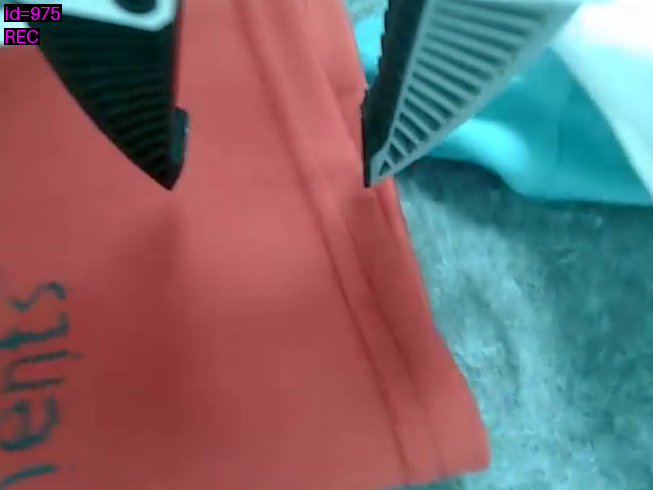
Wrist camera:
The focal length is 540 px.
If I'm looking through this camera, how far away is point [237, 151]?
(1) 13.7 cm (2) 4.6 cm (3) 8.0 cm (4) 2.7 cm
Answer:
1
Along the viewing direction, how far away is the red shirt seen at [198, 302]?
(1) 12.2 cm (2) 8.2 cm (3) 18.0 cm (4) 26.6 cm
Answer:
1
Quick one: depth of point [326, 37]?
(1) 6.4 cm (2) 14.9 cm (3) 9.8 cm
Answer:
2
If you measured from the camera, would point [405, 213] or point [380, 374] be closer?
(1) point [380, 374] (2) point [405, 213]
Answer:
1
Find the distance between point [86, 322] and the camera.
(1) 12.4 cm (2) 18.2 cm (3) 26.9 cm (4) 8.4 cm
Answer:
1
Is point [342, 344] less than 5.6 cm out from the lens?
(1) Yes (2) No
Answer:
2
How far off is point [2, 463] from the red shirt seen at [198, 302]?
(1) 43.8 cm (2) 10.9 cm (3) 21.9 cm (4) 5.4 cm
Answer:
4
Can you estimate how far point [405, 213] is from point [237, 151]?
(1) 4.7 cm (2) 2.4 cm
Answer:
1
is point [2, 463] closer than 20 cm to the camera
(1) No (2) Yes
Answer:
2
